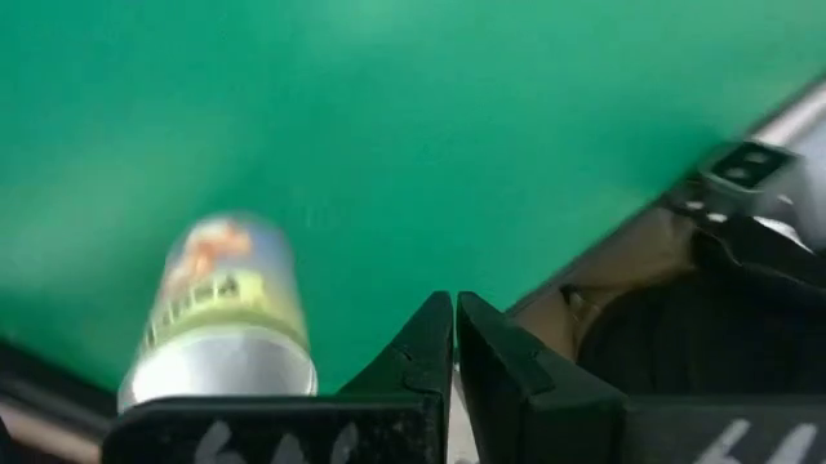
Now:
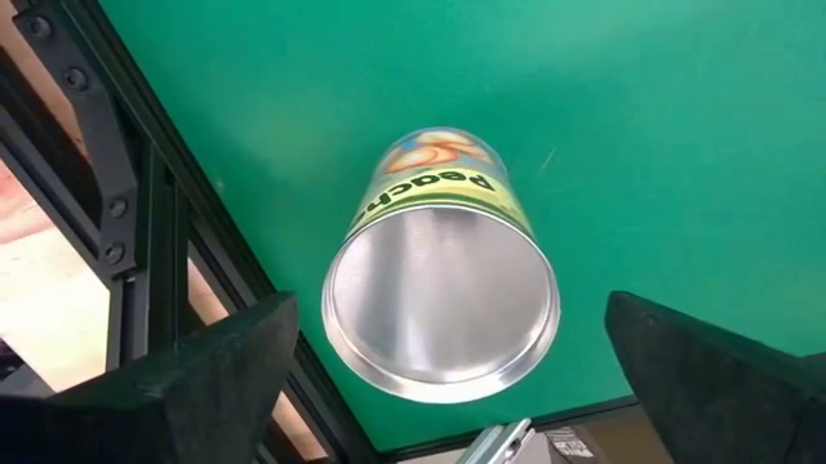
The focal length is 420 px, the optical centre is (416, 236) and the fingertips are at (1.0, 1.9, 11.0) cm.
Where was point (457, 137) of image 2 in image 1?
[217, 229]
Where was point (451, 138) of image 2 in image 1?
[212, 235]
